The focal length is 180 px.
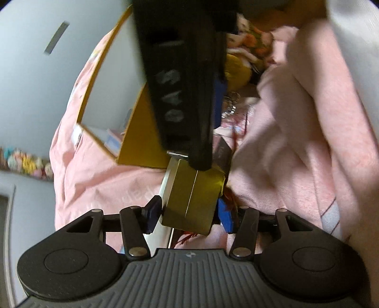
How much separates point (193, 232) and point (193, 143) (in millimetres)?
90

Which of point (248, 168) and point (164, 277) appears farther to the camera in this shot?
point (248, 168)

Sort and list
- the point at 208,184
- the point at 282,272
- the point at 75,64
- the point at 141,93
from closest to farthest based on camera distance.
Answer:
the point at 282,272, the point at 208,184, the point at 141,93, the point at 75,64

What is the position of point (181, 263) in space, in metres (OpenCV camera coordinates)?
(-0.003, 0.037, 0.054)

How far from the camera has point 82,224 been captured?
0.080m

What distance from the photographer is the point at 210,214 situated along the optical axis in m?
0.136

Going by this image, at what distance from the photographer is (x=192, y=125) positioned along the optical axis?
6.4cm

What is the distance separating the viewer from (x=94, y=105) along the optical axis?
0.332m

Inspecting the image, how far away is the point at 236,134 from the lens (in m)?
0.181

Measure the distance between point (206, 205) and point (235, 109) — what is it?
0.378ft

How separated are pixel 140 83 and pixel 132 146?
9.09 inches

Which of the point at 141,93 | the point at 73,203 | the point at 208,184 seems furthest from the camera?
the point at 73,203

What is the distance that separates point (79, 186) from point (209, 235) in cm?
25.1

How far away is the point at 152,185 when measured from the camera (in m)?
0.280

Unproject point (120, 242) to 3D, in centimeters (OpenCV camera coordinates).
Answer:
(-9.3, 11.2, 20.2)

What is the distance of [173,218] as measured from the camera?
132 mm

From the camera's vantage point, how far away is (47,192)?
4.950 ft

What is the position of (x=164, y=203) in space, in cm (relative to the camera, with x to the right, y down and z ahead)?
(-2.1, 3.7, 14.0)

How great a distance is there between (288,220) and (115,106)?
398mm

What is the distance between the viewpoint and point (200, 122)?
2.50 inches

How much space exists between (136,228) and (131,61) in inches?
15.20

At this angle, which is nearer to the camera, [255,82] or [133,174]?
[255,82]
